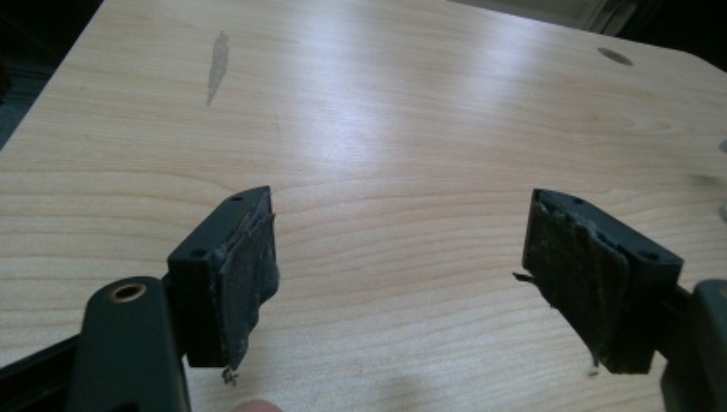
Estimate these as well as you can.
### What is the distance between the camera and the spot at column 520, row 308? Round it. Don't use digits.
six inches

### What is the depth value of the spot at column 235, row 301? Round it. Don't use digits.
three inches

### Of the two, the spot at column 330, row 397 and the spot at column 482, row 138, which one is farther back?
the spot at column 482, row 138

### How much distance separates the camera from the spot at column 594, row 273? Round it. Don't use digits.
three inches

